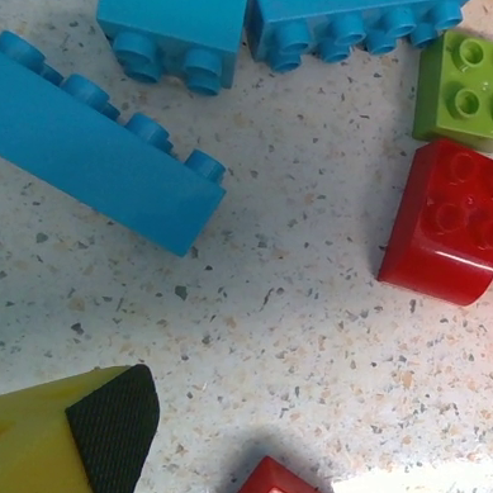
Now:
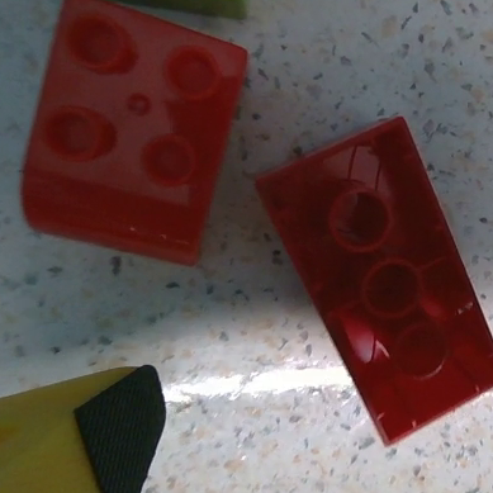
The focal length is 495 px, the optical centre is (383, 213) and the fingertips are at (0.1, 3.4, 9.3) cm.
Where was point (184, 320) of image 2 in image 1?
[449, 344]
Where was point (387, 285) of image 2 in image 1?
out of view
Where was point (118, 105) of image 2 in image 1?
[468, 203]
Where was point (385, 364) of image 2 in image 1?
out of view
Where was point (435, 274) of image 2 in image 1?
out of view
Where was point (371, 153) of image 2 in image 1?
out of view
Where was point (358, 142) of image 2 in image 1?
out of view
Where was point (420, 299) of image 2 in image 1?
out of view
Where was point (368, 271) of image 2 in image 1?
out of view
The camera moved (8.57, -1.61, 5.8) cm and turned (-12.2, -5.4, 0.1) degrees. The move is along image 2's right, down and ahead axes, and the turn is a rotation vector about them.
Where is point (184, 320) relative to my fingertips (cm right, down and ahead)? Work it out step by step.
Same point in image 1: (449, 344)
Lens distortion: small
Without the rotation = (449, 344) rotated by (12.2, 5.4, -0.1) degrees = (495, 237)
Disparity in x = 495 - 184 = 311 px
Pixels from centre = 495 - 383 = 112 px
Depth = (focal length * move right - pixels from centre * move ahead) / disparity = (495 * 8.57 - 112 * 5.8) / 311 = (4242.15 - 649.6) / 311 = 3592.55 / 311 = 11.6 cm
Right of the camera = (x - centre x) * depth / focal length = (184 - 383) * 11.6 / 495 = -4.7 cm
Down from the camera = (y - centre y) * depth / focal length = (320 - 213) * 11.6 / 495 = 2.5 cm
Offset = (right, down, depth) - fingertips = (-4.7, 2.5, 11.6) - (0.1, 3.4, 9.3) = (-4.8, -0.9, 2.3) cm
Between the fingers? no
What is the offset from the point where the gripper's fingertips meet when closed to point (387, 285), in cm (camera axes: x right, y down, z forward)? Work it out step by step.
Same point in image 1: out of view, so can't triangulate
Estimated depth ~ 10.4 cm
Right of the camera = (x - centre x) * depth / focal length = (387 - 383) * 10.4 / 495 = 0.1 cm
Down from the camera = (y - centre y) * depth / focal length = (285 - 213) * 10.4 / 495 = 1.5 cm
Offset = (right, down, depth) - fingertips = (0.1, 1.5, 10.4) - (0.1, 3.4, 9.3) = (0.0, -1.9, 1.1) cm
Between the fingers? no
